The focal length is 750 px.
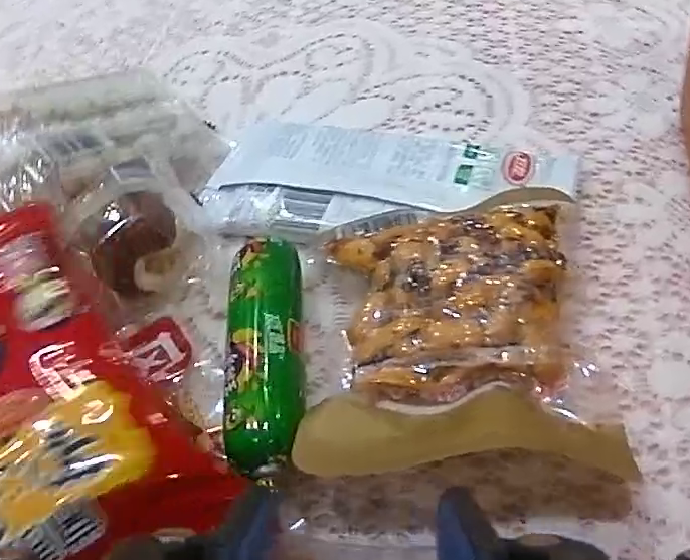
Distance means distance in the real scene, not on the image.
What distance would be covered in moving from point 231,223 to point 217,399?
7.1 centimetres

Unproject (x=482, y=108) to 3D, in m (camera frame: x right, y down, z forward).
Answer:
(0.057, -0.073, 0.310)

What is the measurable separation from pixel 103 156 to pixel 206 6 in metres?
0.192

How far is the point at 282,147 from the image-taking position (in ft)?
0.951

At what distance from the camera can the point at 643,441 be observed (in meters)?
0.195

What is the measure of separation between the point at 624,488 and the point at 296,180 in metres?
0.156

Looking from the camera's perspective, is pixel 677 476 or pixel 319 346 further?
pixel 319 346

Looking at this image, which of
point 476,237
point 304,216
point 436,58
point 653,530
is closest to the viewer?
point 653,530

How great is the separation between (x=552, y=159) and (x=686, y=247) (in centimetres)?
6.1

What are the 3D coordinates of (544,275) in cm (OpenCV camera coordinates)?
(5.9, -0.2, 21.9)

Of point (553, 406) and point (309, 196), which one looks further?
point (309, 196)

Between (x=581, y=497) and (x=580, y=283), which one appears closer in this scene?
(x=581, y=497)

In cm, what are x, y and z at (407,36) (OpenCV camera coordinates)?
(3.1, -12.1, 36.1)

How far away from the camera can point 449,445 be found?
0.612 feet

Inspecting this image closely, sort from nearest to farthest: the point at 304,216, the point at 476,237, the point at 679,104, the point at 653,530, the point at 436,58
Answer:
1. the point at 653,530
2. the point at 476,237
3. the point at 304,216
4. the point at 679,104
5. the point at 436,58

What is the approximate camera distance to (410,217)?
24.9cm

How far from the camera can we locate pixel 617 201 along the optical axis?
0.262 m

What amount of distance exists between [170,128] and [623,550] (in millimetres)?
223

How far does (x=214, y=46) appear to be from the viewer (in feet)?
1.255

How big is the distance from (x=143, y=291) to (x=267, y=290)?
0.158 feet

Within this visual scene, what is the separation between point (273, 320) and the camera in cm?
21.9

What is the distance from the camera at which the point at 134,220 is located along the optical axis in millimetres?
243

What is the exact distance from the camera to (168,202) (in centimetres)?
25.3
